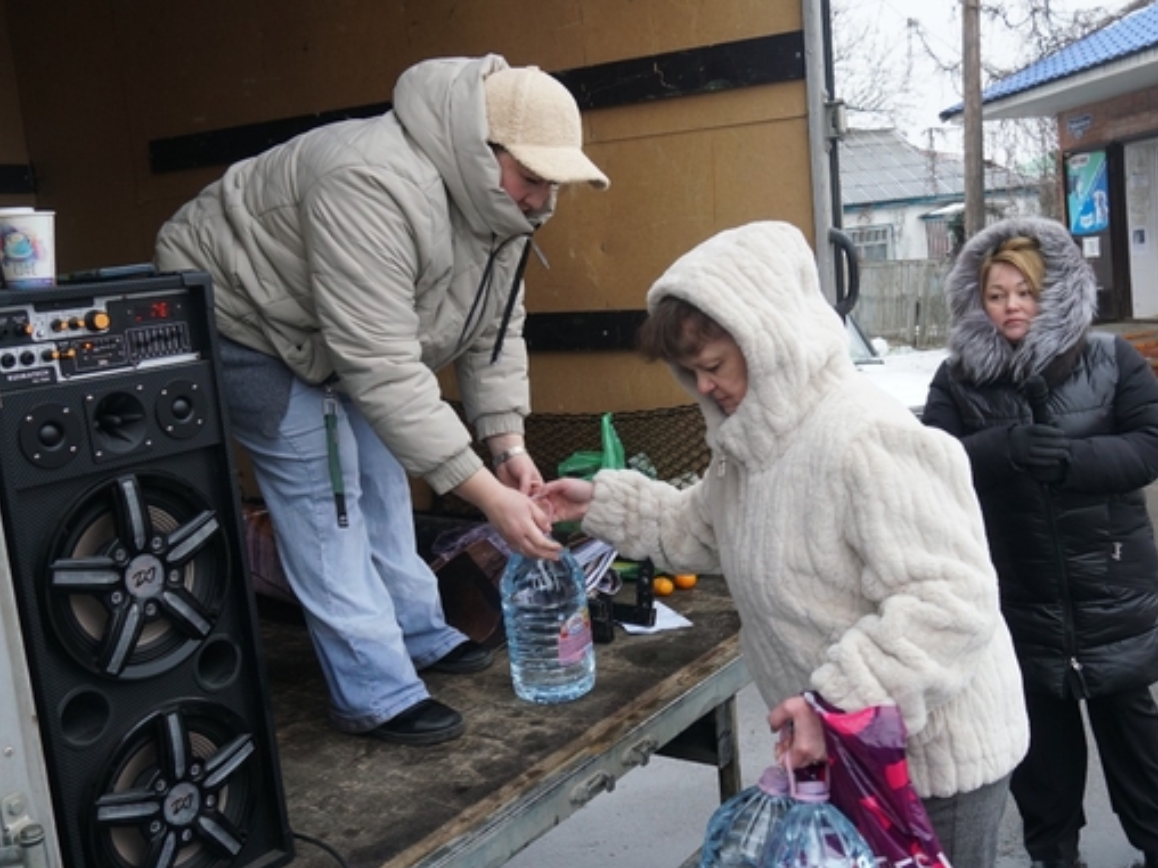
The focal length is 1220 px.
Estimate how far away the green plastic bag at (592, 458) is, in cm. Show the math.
Endpoints: (557, 469), (625, 449)
True size ≈ 21.6 cm
Size in pixels = √((625 - 557)² + (469 - 449)²) = 71 px
Depth = focal length · true size / size in pixels = 1220 · 21.6 / 71 = 371.2 cm
